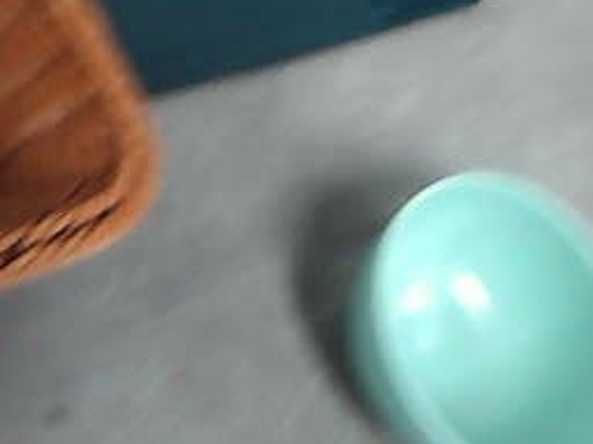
### What is the Euclidean distance between the surface at (x=174, y=24) and the surface at (x=195, y=63)?
19 millimeters

### Estimate depth: the surface at (x=198, y=276).
403 millimeters

### If I'm looking through this camera, how far away is the surface at (x=520, y=151)?
511 millimeters

### depth of the surface at (x=195, y=63)
430 millimeters

### How big is the depth gap between the surface at (x=174, y=24) and the surface at (x=40, y=100)?
84 millimeters

### Depth estimate for the surface at (x=216, y=315), please.
402 millimeters

### For this image, determine the depth of the surface at (x=309, y=206).
440 millimeters

